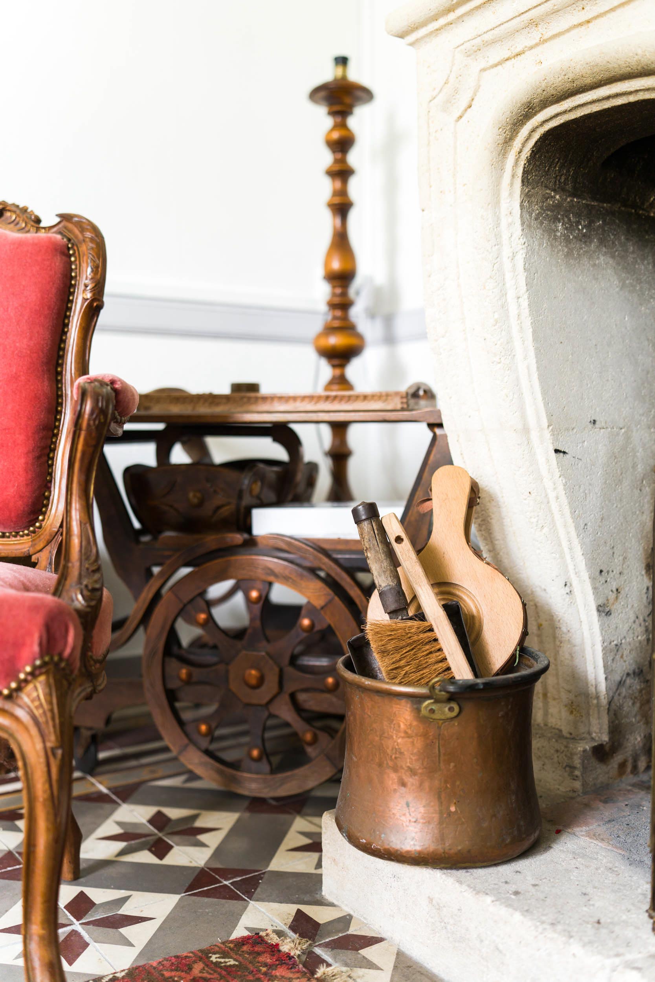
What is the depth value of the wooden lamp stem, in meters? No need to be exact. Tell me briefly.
2.9 m or so.
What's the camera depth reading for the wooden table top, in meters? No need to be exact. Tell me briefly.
Roughly 2.3 m.
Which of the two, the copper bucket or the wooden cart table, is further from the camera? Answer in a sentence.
The wooden cart table is the more distant one.
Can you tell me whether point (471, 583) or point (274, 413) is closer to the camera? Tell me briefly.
Looks like point (471, 583).
